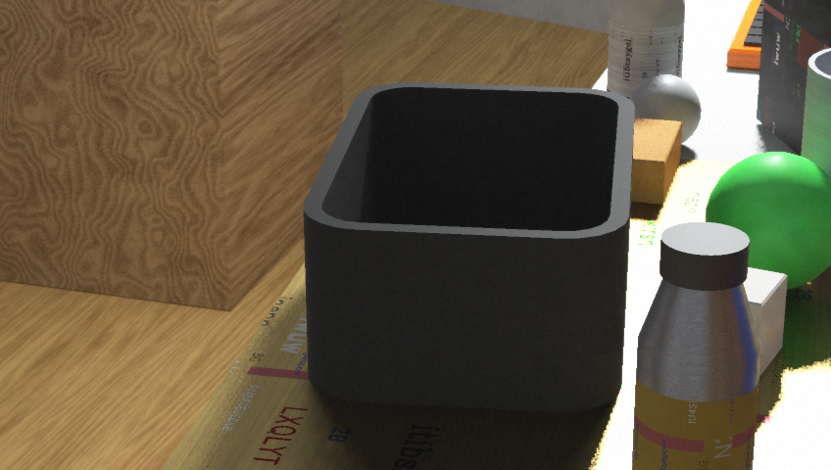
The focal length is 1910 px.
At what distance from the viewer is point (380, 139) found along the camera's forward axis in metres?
0.965

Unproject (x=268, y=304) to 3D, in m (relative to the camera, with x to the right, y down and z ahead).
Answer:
(-0.246, 0.116, 3.195)

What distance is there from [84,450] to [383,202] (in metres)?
1.835

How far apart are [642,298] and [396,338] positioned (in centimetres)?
16.3

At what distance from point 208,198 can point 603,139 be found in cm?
218.3

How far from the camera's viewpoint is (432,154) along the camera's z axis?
97.5cm

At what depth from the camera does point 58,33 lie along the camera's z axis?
10.072 feet

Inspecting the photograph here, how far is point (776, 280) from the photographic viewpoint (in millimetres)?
841

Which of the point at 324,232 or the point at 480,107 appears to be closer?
the point at 324,232

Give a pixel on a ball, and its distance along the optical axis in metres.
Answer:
[668,102], 1.093 metres

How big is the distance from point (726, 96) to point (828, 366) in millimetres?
390

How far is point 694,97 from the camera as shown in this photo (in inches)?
43.35

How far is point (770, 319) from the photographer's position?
32.87 inches

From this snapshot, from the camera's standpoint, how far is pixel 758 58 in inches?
49.27

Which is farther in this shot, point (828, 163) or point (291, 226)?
point (291, 226)

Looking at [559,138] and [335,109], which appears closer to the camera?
[559,138]

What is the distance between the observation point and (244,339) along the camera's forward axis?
306.9 centimetres

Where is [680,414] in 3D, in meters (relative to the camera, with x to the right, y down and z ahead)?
(0.091, 0.062, 0.654)
